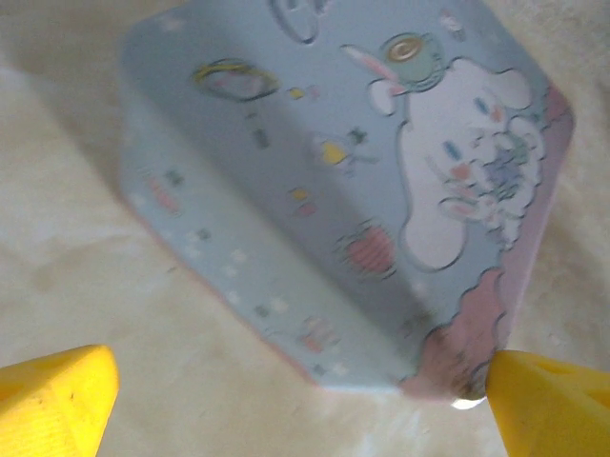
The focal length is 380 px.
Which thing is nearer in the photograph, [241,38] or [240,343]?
[241,38]

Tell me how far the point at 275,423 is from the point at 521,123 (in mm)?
159

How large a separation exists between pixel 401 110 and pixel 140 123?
81 millimetres

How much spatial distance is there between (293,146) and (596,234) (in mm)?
326

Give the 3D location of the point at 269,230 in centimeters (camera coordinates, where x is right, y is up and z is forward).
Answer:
(-0.8, 0.0, 9.8)

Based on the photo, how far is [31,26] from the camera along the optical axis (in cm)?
15.3

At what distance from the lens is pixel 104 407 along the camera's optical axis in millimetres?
87

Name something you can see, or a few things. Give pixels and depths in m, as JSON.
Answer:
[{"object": "tin", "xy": [324, 182], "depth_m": 0.099}]

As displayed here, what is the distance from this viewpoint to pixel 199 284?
0.486 ft

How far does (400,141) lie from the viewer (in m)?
0.118

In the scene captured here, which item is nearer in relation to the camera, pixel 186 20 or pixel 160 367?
pixel 186 20

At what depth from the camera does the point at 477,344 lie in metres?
0.102

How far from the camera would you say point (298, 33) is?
0.113 m

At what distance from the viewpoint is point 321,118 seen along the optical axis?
105 mm

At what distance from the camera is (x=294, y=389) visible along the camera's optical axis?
0.151 meters

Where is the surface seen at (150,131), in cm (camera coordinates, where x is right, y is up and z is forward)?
(-3.9, 2.6, 9.9)

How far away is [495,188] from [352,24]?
76 mm

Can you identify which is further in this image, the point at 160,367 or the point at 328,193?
the point at 160,367
